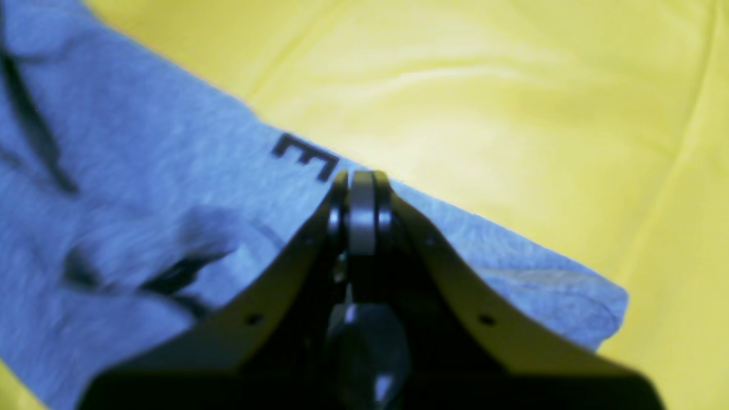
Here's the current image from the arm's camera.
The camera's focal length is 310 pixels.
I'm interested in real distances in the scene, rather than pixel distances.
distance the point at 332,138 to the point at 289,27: 8 centimetres
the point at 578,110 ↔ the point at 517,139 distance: 5 centimetres
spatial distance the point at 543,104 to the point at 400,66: 11 centimetres
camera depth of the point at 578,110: 22 centimetres
